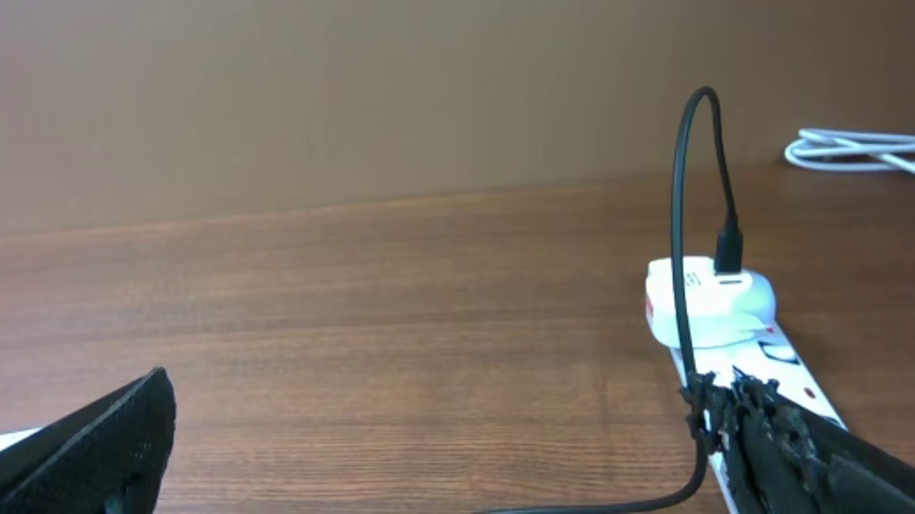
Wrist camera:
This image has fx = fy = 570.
What's the approach-axis offset to the white plug from the fingertips? Roughly is fine. around 0.20 m
Which way is the white plug, left or right of the gripper jaws? right
